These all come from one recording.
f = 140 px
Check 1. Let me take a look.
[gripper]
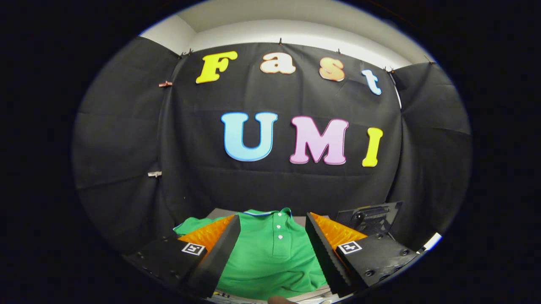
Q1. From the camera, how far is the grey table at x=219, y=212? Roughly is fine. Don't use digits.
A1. Forty-one centimetres.

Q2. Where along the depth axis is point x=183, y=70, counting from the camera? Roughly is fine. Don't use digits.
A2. Seventy-six centimetres.

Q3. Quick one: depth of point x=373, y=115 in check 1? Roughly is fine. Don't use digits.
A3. Eighty centimetres.

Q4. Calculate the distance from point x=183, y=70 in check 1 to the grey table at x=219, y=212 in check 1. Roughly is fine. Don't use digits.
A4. One hundred twenty-eight centimetres.

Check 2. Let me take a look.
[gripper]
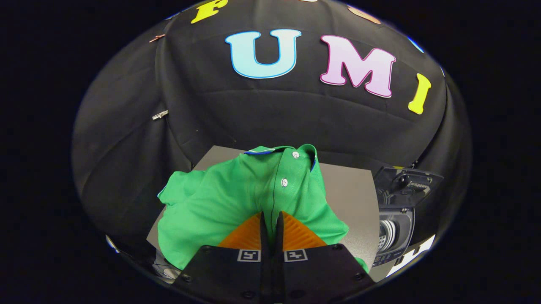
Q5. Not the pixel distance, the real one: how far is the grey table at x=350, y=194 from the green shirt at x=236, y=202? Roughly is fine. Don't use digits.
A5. Twenty centimetres.

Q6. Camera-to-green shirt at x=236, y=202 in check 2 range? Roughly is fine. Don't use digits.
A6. Sixteen centimetres.

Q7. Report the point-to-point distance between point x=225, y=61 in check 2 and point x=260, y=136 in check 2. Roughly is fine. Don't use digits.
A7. Fifty-five centimetres.

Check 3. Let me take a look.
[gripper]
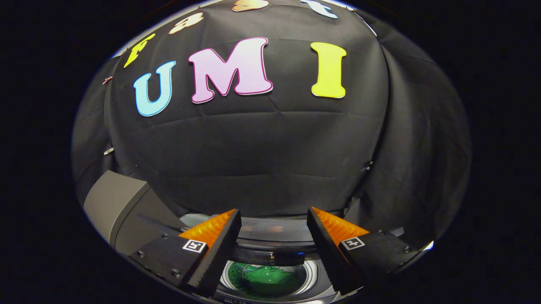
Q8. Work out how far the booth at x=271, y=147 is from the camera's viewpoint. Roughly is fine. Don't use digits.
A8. Sixty-three centimetres.

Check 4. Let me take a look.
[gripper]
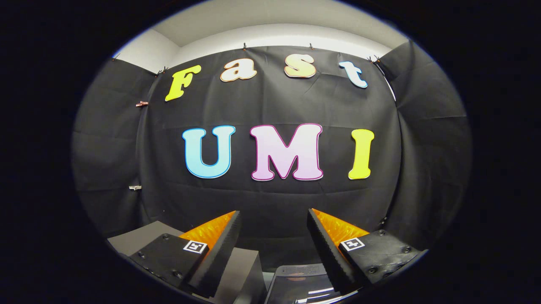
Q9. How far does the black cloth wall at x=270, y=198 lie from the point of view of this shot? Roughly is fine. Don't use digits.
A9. Seventy centimetres.

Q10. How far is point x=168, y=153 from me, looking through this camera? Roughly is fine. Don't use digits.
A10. Seventy-four centimetres.

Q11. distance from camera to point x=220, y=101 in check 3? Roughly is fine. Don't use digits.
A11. Fifty-one centimetres.

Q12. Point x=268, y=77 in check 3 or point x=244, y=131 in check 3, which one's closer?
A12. Point x=268, y=77 in check 3.

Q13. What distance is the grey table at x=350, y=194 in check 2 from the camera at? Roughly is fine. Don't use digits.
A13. Twenty-two centimetres.

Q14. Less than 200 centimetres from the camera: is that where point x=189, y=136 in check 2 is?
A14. Yes.

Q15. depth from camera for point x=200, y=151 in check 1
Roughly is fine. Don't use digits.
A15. Eighty-six centimetres.

